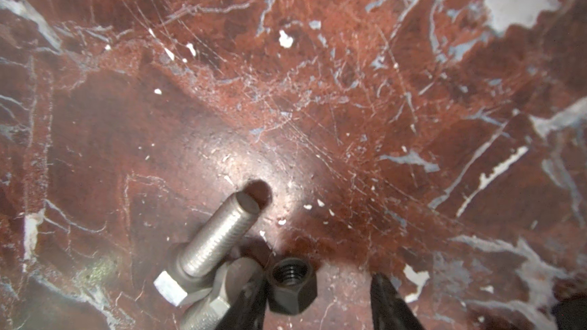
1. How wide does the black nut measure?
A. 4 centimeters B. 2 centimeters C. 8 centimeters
B
